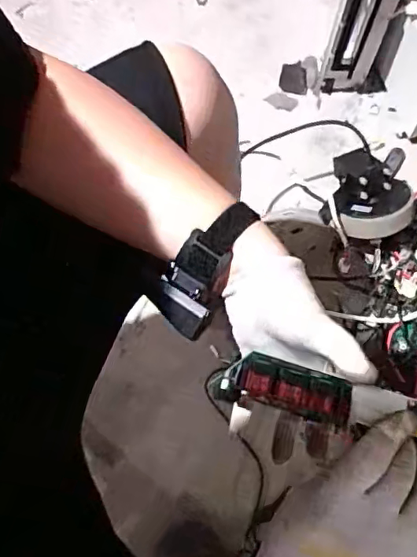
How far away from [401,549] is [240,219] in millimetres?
244

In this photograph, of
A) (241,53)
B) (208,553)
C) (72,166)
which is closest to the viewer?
(72,166)

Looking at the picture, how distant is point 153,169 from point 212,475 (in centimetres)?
65.5

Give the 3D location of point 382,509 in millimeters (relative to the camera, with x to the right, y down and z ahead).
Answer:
(97, 129, 272)

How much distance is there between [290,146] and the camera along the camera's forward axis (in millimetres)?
1021

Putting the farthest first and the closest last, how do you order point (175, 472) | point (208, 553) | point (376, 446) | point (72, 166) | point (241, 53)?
point (241, 53) → point (175, 472) → point (208, 553) → point (72, 166) → point (376, 446)

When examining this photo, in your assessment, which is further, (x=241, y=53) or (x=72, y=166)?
(x=241, y=53)

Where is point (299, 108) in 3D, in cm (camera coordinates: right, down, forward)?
(18.1, -33.1, 104.6)

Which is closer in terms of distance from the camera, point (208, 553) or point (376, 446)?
point (376, 446)

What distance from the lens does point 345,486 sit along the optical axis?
10.98 inches

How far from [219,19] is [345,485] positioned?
1.05 m

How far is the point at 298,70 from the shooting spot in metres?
1.06

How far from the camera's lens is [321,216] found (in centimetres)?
89.3

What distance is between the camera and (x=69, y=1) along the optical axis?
117.9 cm

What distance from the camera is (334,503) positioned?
277mm

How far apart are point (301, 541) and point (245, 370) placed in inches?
4.16

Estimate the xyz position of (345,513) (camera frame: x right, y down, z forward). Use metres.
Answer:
(0.077, 0.132, 0.274)

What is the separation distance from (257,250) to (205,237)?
0.04 m

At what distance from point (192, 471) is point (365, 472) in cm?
68.8

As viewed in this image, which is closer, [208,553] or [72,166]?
[72,166]

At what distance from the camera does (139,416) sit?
0.96 metres

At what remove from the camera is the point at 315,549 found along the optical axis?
0.909 ft

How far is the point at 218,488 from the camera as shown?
0.89m
